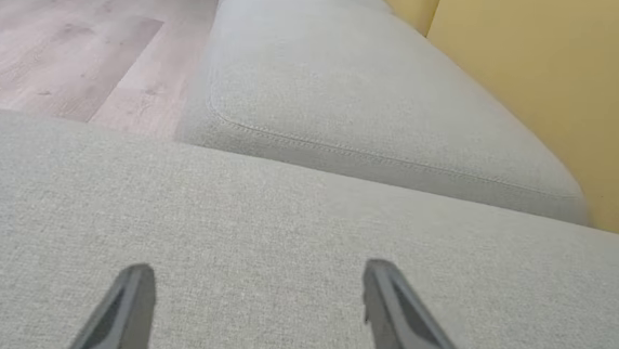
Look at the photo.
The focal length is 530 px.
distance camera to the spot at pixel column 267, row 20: 106.9 centimeters
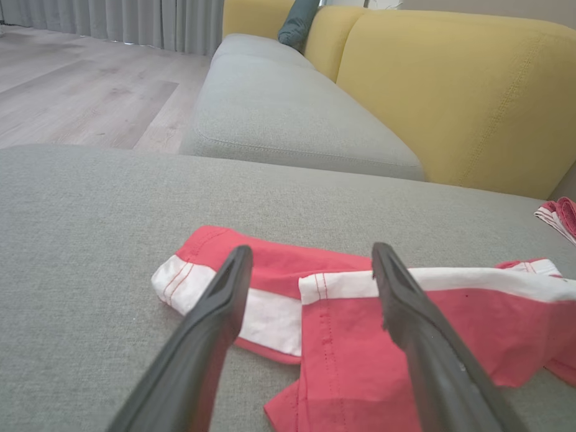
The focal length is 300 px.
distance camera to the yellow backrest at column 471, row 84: 64.5 centimeters
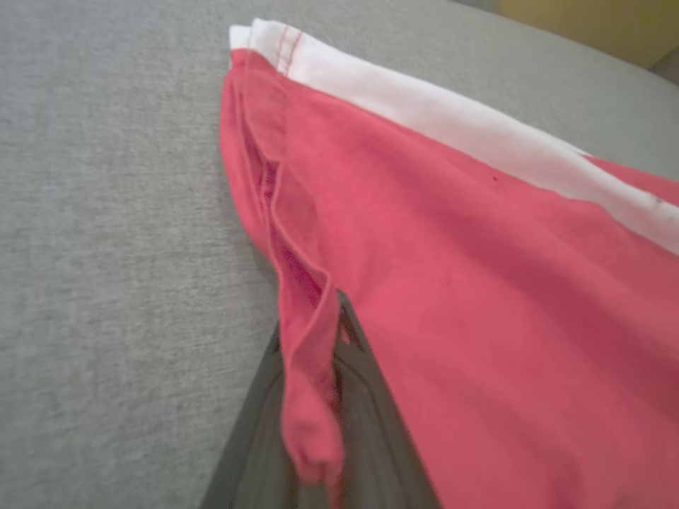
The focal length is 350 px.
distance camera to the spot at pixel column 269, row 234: 9.8 centimeters
